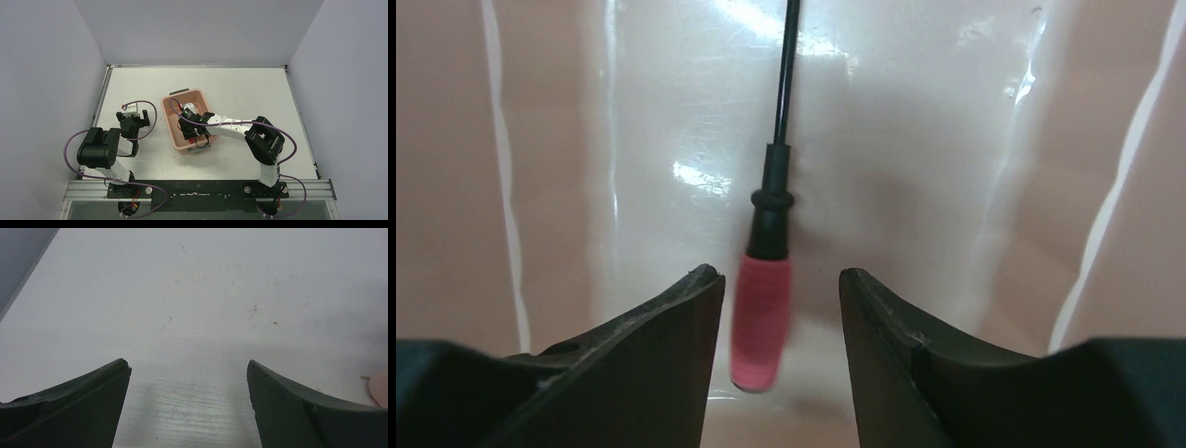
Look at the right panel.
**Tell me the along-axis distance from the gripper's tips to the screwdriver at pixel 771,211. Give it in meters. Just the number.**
0.020

